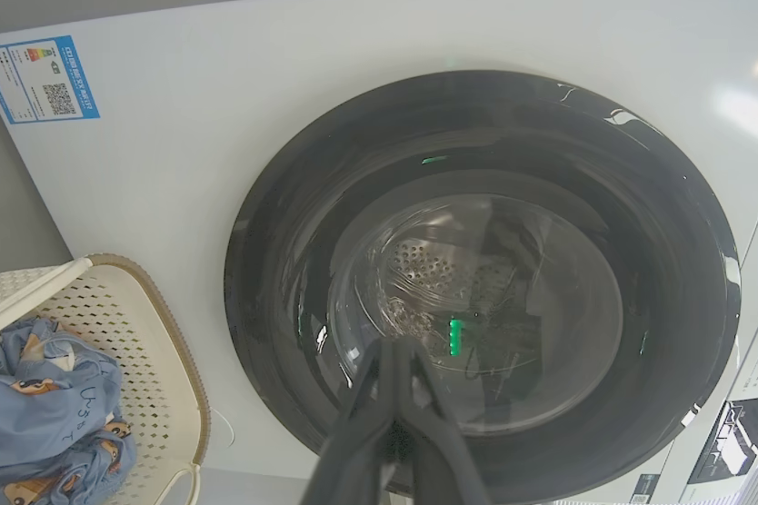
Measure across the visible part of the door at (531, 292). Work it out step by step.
Physical size ≈ 43.0 cm
Edge pixels: (240, 210), (729, 349)
Apparent size = sqrt((729 - 240)^2 + (349 - 210)^2) = 508 px
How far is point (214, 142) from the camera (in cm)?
37.7
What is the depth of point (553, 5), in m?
0.299
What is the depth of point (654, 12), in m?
0.295
